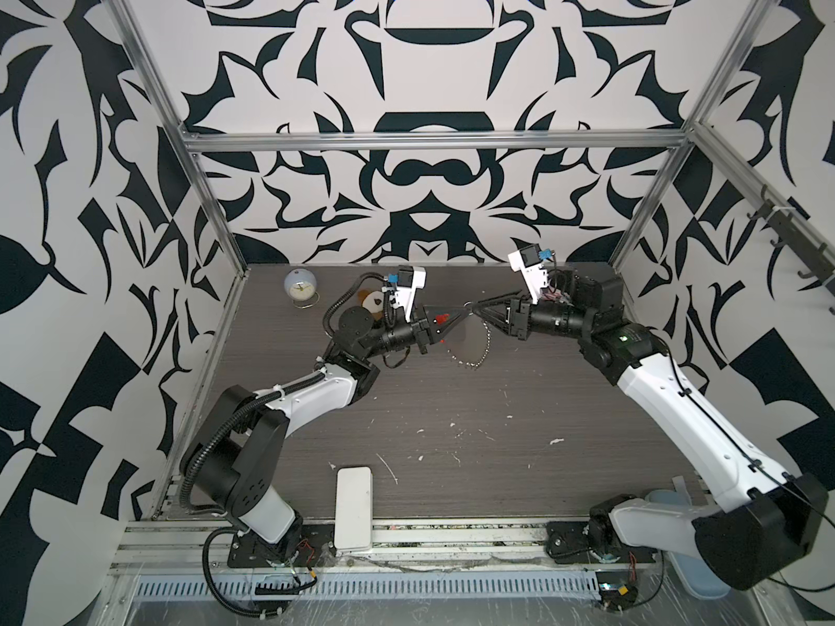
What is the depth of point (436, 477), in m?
0.843
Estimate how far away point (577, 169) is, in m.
1.043
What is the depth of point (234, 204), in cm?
111.8
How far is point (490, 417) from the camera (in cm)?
92.8
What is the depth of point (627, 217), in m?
1.167
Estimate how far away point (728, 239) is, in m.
0.849
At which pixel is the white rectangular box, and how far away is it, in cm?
(354, 485), 78.0 cm
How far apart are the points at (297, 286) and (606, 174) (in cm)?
88.8
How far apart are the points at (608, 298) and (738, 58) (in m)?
0.691
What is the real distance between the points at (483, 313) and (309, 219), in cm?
69.3
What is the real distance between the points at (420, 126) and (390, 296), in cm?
50.9
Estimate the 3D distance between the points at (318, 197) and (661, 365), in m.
0.915
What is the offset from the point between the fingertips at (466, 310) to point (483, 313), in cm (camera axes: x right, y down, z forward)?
2.5, 0.6, -3.2
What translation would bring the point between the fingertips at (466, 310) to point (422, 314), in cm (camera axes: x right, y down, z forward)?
-7.9, 0.7, -4.1
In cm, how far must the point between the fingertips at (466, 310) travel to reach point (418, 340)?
10.9
